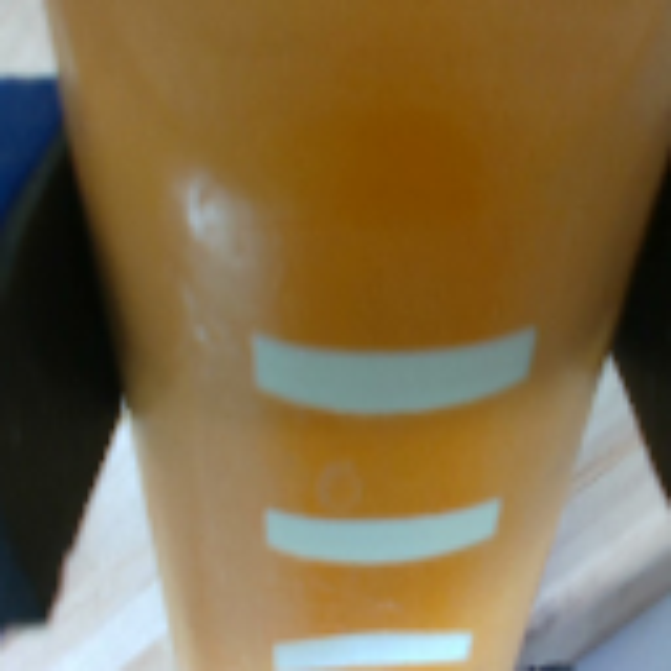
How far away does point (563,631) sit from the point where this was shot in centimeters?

Its depth is about 61 cm.

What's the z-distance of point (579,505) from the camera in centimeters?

About 54 cm.

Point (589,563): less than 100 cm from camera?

yes

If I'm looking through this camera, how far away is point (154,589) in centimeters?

The depth is 51 cm.

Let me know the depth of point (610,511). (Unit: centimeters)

That's 55 cm.

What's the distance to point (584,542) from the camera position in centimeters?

Close to 56 cm.

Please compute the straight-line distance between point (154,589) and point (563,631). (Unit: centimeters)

Approximately 37 cm.

